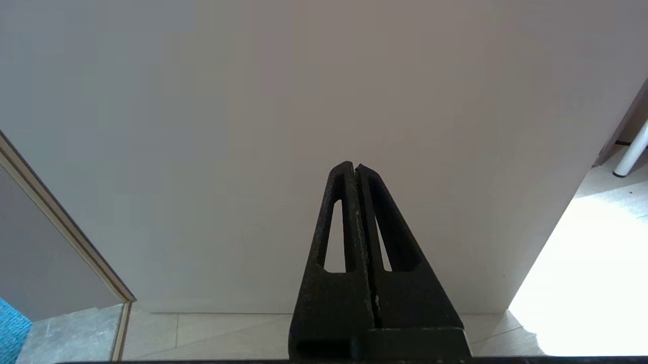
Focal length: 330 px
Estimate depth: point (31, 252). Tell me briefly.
From where the picture was taken, point (31, 252) is about 718 millimeters away.
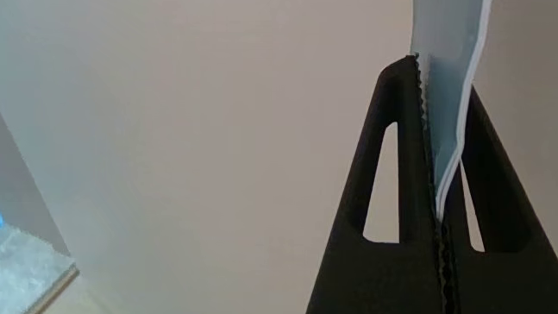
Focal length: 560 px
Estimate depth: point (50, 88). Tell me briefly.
From where the picture was taken, point (50, 88) is about 630 millimeters away.
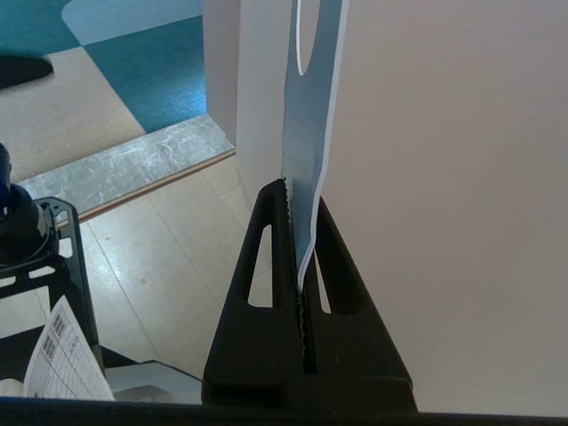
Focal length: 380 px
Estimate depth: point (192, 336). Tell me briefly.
From where the picture was taken, point (192, 336) is about 968 millimeters away.
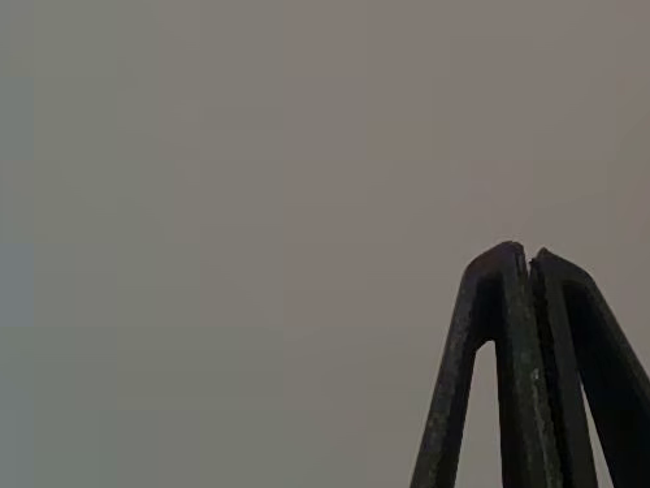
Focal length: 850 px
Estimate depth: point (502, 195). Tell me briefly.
From where the picture was taken, point (502, 195) is about 485 millimeters away.
